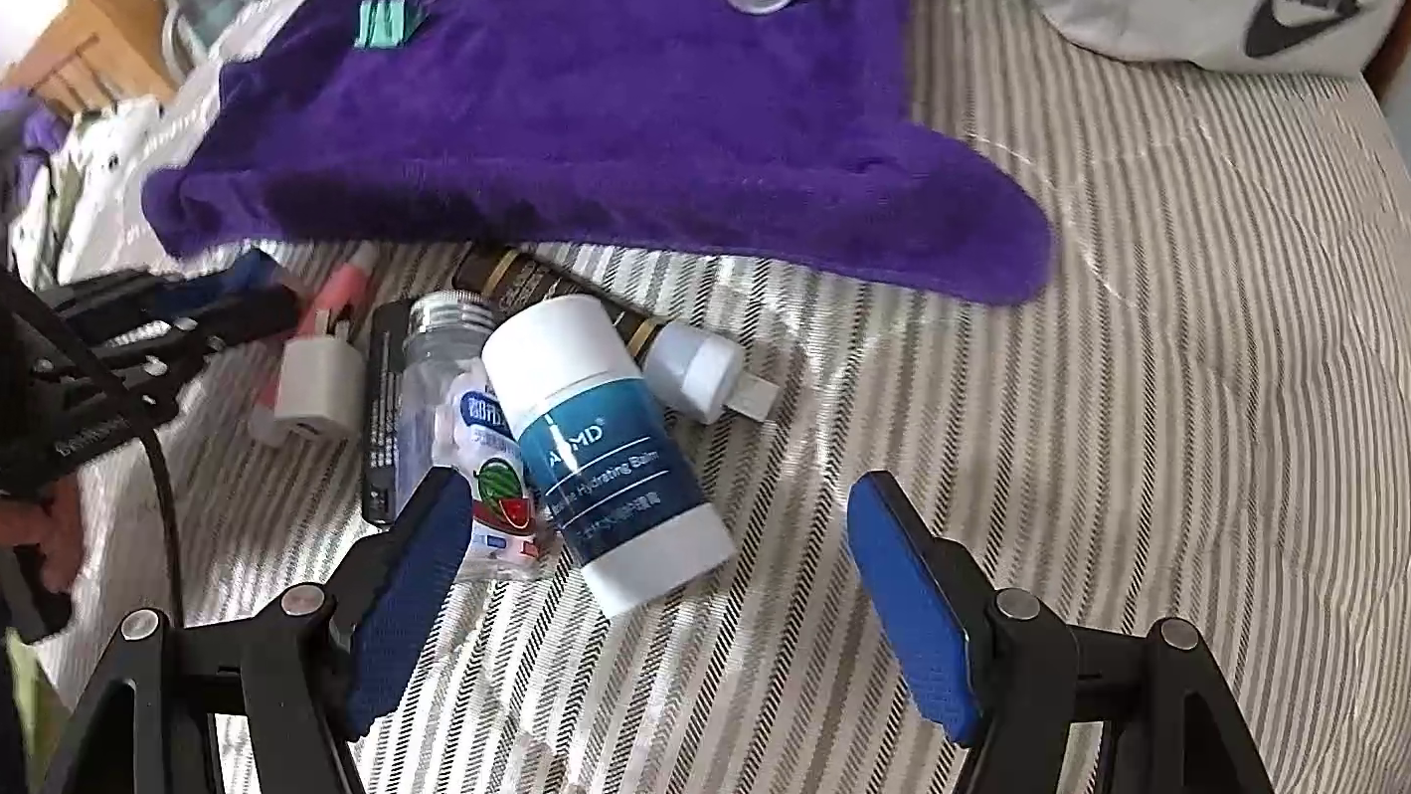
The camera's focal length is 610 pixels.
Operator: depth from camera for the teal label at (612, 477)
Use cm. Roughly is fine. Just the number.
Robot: 13
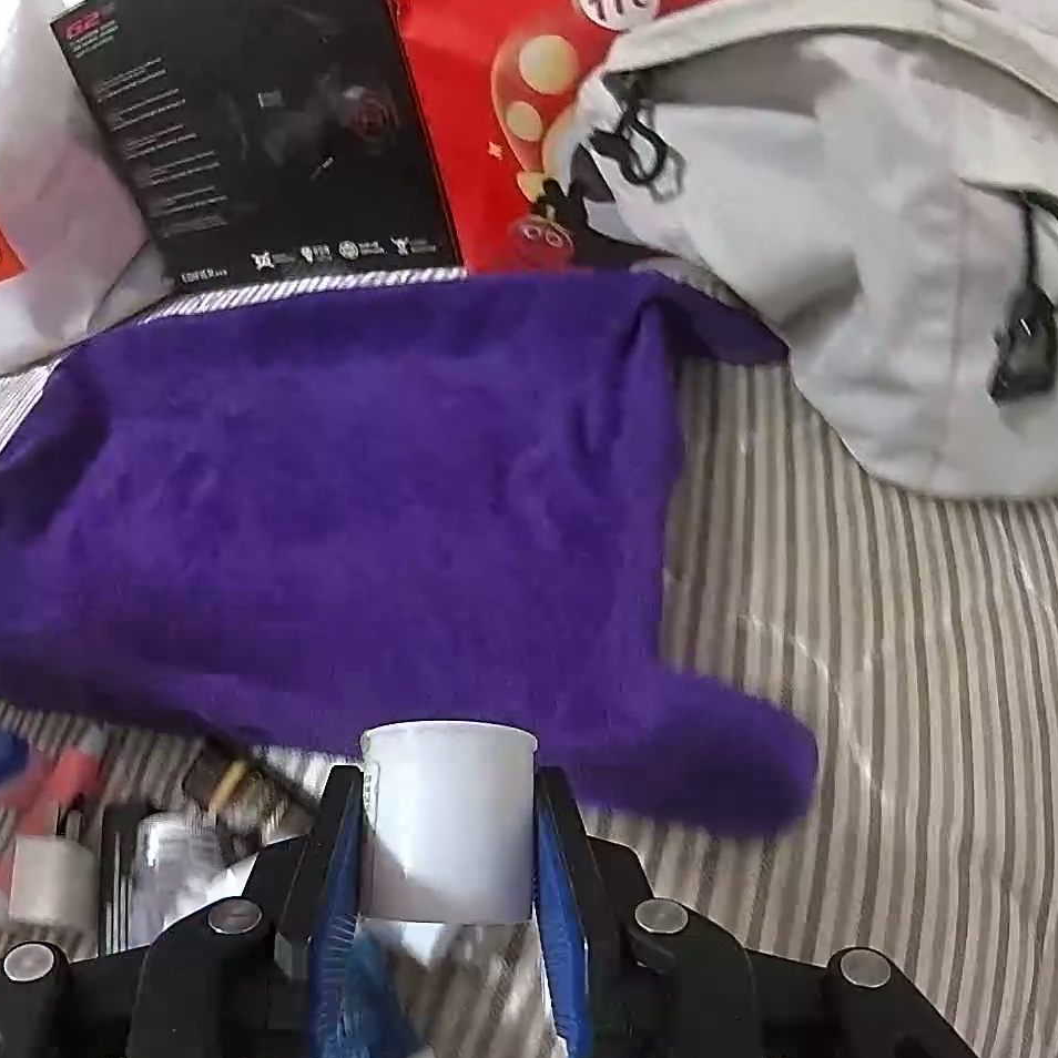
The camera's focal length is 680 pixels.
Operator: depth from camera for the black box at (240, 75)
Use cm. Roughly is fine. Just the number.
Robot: 27
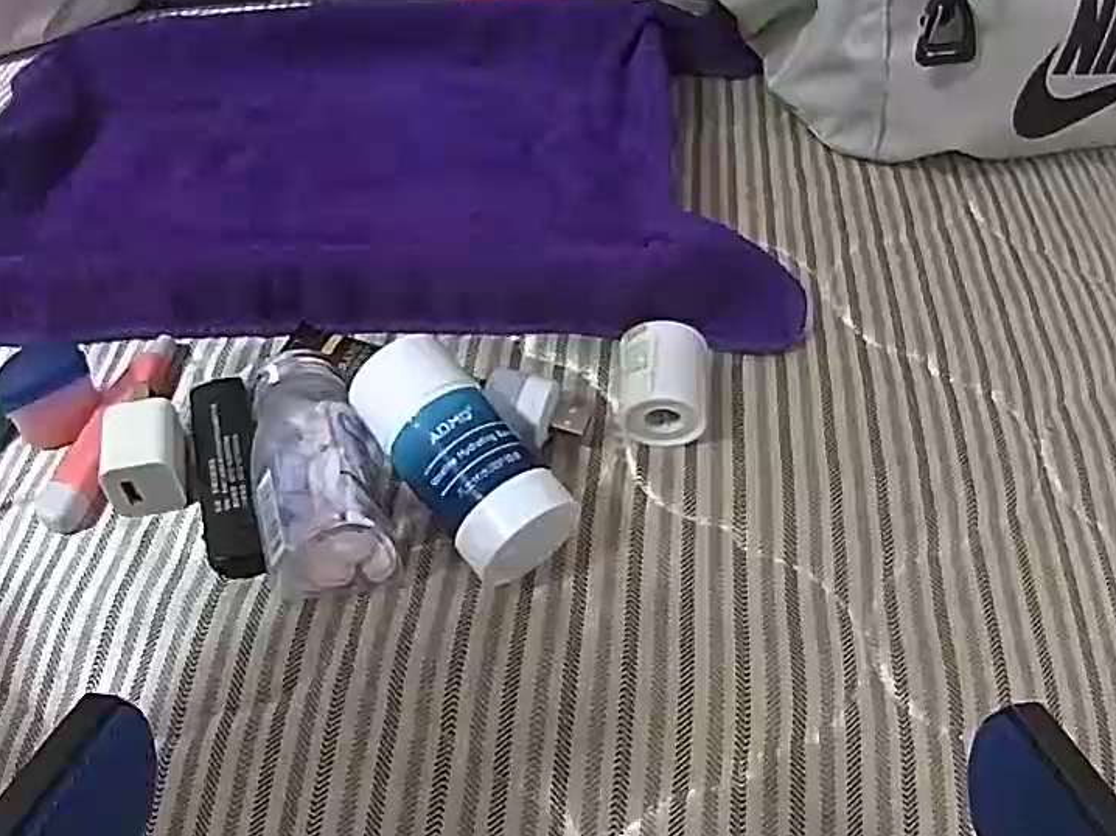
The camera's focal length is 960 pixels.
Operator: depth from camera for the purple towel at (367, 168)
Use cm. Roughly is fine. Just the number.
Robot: 41
